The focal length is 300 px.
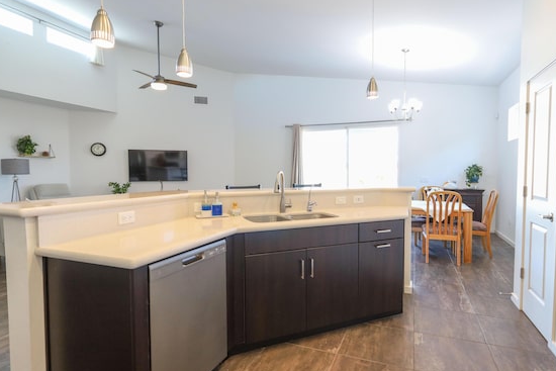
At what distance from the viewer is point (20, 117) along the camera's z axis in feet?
19.0

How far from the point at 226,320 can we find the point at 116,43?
6.26m

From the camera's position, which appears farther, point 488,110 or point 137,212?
point 488,110

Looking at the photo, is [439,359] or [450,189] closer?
[439,359]

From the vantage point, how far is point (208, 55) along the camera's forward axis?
5806 millimetres

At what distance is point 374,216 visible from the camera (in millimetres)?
2357

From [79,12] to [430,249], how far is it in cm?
675

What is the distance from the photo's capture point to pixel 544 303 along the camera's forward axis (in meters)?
2.14

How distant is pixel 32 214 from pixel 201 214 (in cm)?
107

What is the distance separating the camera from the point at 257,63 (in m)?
6.01

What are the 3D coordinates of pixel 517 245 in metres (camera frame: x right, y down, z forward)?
(2.19, 0.55, 2.68)

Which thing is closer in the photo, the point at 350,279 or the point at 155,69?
the point at 350,279

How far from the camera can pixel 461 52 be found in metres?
4.39

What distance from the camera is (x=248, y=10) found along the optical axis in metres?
3.90

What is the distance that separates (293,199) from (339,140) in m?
4.25

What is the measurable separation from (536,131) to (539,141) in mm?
103

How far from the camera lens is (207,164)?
6.89 metres

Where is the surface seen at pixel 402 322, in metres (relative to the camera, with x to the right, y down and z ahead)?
(1.01, 1.11, 2.39)

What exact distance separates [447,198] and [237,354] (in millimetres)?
3206

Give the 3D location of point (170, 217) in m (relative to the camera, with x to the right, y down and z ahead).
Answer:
(-0.79, 0.24, 2.28)

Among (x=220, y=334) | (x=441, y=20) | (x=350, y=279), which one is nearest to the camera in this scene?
(x=220, y=334)

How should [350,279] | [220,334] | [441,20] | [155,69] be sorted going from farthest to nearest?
[155,69] → [441,20] → [350,279] → [220,334]

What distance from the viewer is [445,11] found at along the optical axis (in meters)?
3.38
